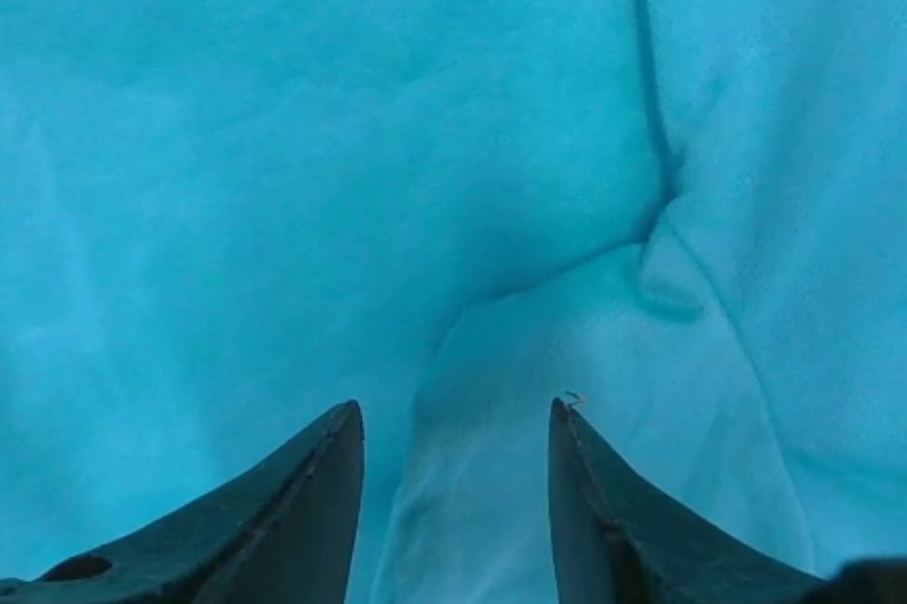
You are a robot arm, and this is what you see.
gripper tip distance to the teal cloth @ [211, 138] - 8.2 cm
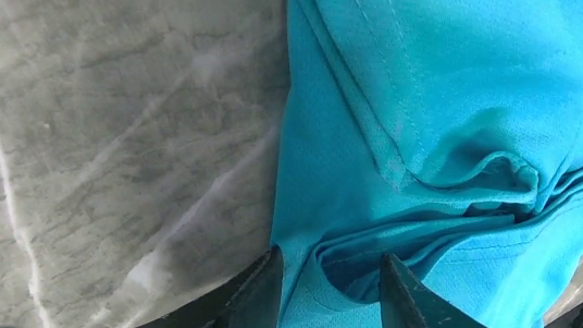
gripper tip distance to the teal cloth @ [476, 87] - 7.5 cm
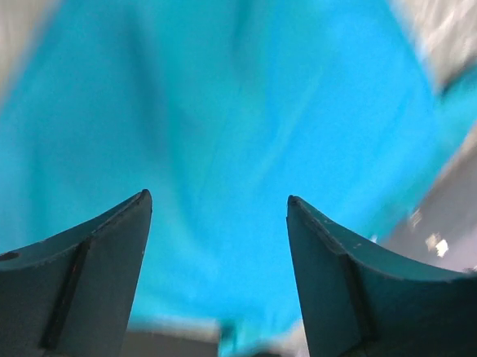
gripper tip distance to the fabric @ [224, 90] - 13.8 cm
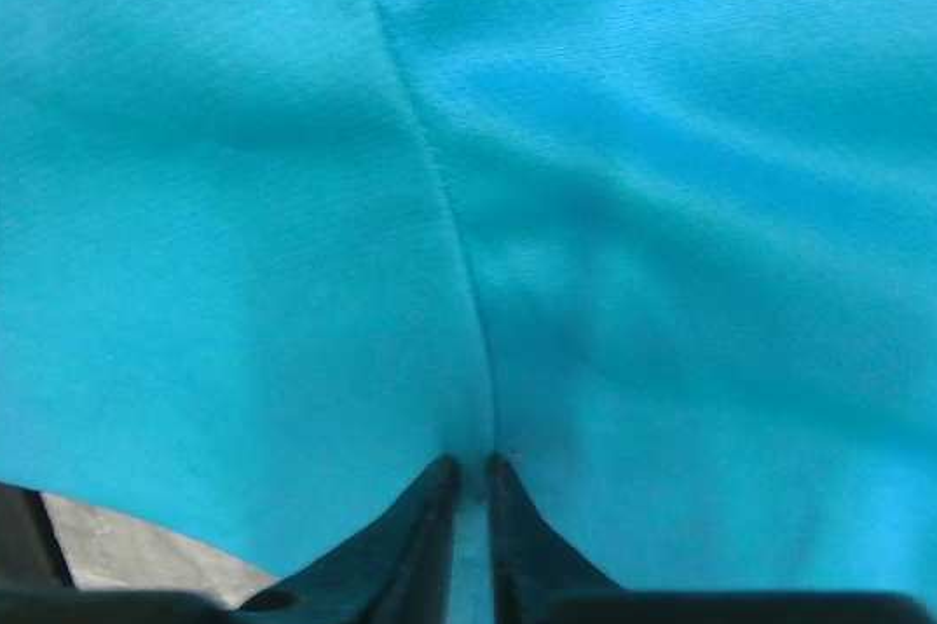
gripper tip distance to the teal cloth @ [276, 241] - 6.2 cm
